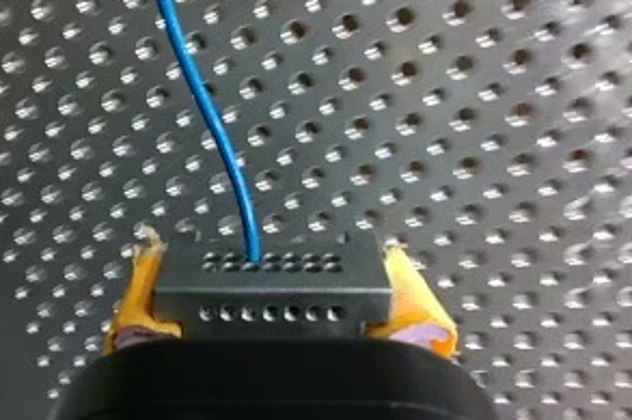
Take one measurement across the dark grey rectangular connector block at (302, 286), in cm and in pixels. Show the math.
Actual size ≈ 4.2 cm
Edge pixels: (155, 292), (388, 284)
Size in pixels = √((388 − 155)² + (292 − 284)²) = 233 px
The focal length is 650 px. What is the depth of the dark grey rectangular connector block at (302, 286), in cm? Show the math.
Distance = focal length × actual size / size in pixels = 650 × 4.2 / 233 = 11.7 cm
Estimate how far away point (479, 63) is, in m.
0.241
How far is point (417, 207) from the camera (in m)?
0.267
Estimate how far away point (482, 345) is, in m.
0.285
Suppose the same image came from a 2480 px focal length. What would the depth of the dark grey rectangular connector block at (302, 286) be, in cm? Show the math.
Distance = focal length × actual size / size in pixels = 2480 × 4.2 / 233 = 44.7 cm
